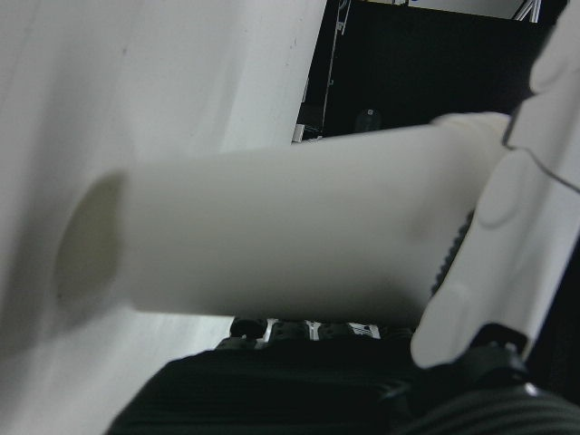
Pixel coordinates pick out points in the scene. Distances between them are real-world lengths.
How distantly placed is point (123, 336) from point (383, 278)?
0.418 feet

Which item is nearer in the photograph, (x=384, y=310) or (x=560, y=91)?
(x=560, y=91)

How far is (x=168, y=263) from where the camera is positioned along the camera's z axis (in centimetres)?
12.5

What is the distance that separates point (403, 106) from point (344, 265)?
0.625 meters

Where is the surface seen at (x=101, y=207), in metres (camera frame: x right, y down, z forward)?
(-0.063, -0.004, 0.140)

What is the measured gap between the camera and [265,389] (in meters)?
0.084

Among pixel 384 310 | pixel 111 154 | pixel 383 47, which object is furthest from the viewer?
pixel 383 47

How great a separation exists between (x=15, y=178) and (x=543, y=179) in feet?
0.377

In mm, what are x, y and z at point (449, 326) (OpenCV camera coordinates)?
(29, 20, 77)

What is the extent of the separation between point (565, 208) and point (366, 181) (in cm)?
4.2

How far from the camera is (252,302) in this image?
11.9cm

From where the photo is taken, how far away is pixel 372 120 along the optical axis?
2.249 ft

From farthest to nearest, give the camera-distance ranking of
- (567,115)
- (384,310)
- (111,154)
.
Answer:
(111,154) > (384,310) > (567,115)

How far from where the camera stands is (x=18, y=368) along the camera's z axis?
11.9 centimetres

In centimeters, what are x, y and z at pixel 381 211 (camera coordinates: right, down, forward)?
(2.2, -0.2, 10.0)

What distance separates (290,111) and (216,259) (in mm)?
363

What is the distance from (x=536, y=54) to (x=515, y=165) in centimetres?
69.4

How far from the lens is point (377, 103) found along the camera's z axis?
683 millimetres

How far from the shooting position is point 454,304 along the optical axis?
7.7 cm

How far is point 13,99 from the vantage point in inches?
3.77

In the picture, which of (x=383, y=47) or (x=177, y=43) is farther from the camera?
(x=383, y=47)

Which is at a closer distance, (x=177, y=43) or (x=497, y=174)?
(x=497, y=174)

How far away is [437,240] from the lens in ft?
0.321
